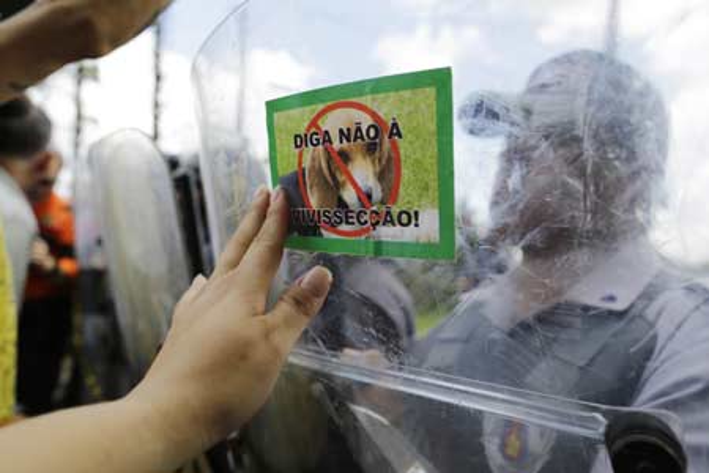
Query: how far away is the person in orange vest at (x=46, y=294) from the riot shield at (x=136, y=238)
Result: It comes to 6 ft.
Query: Is it the riot shield at (x=136, y=238) or the person in orange vest at (x=46, y=294) that's farther from the camera?
Result: The person in orange vest is further away.
